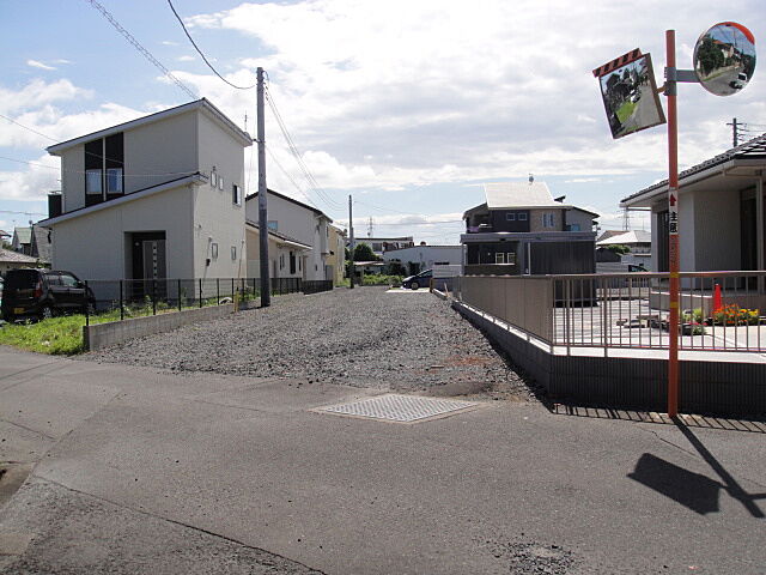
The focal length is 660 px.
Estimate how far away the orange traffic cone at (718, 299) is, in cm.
847.3
